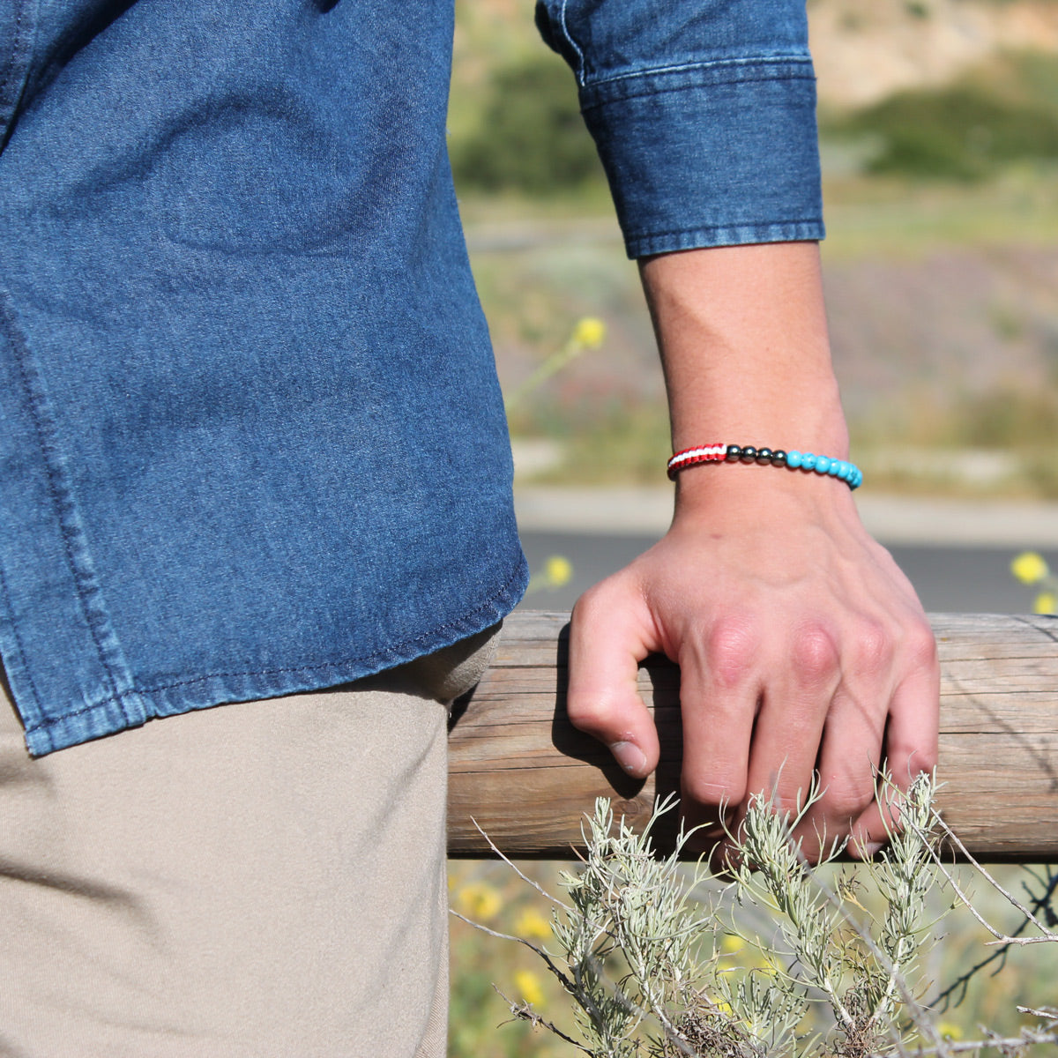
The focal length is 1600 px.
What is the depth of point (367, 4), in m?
0.56
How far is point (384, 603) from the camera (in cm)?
52.8
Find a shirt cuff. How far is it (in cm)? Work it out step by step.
Location: (710, 153)
Edges: (596, 143), (818, 160)
Apparent size = sqrt((818 - 596)**2 + (160 - 143)**2) = 223 px
Physical size ~ 8.7 cm
Depth = focal length * physical size / apparent size = 1600 * 8.7 / 223 = 62.4 cm
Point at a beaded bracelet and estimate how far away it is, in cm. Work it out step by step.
Location: (763, 457)
Edges: (673, 455), (861, 472)
Apparent size = sqrt((861 - 673)**2 + (472 - 455)**2) = 189 px
Physical size ~ 7.3 cm
Depth = focal length * physical size / apparent size = 1600 * 7.3 / 189 = 61.8 cm
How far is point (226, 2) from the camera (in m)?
0.53
